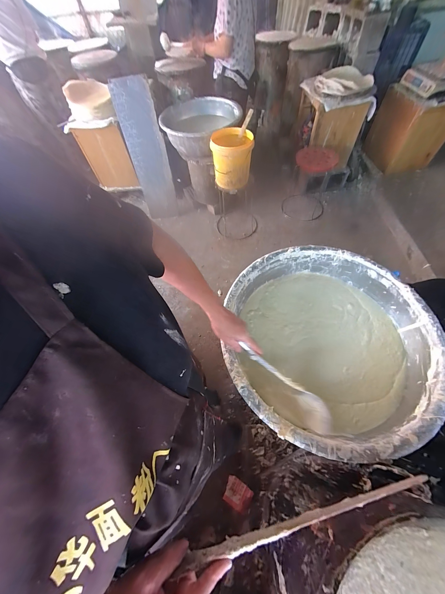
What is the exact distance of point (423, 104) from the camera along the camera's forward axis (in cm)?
154.9

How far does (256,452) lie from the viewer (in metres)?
0.900

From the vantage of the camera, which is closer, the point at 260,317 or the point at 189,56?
the point at 260,317

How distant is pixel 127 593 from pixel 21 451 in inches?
8.97

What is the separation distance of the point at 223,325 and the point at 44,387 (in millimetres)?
308

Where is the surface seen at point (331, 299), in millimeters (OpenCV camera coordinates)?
(382, 10, 739)

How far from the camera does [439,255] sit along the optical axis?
164.1cm

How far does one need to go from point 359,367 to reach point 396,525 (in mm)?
373

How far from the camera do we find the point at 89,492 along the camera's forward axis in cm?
17.2

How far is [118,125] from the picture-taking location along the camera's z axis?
1.515 m

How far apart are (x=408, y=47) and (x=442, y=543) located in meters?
2.880

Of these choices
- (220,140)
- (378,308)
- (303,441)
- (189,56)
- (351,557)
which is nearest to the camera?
(351,557)

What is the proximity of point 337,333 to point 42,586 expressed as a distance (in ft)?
2.377

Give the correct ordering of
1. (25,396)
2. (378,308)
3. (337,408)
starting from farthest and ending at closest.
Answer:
(378,308)
(337,408)
(25,396)

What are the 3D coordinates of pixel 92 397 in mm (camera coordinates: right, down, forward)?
(-103, 79, 167)

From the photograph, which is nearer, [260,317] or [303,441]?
[303,441]

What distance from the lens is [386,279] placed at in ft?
2.179

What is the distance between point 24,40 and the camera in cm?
150.3

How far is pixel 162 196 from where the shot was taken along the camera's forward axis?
6.230 feet

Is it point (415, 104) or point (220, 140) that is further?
point (415, 104)

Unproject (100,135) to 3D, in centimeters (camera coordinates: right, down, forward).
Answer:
(-94.1, -124.0, 162.6)

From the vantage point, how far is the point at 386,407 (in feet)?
1.866

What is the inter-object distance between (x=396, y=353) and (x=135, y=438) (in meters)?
0.756
